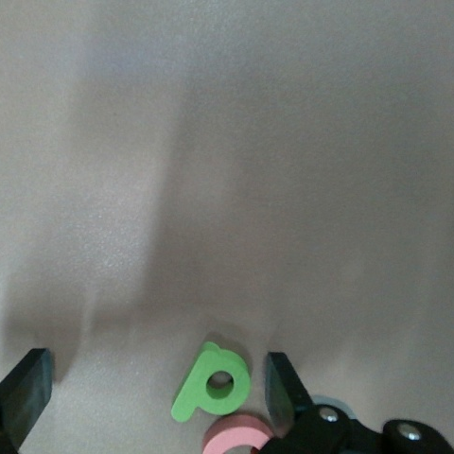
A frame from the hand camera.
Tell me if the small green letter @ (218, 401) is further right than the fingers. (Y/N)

Y

